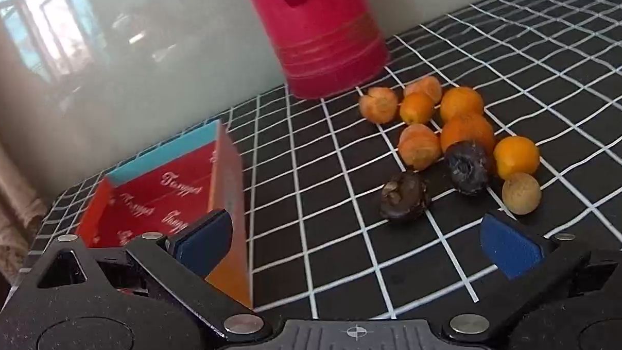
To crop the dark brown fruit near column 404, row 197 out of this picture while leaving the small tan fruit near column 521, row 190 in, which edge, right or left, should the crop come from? left
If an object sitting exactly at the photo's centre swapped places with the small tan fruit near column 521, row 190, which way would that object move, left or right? right
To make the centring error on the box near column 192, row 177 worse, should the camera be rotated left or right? right
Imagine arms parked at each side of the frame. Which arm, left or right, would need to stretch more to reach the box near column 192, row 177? right
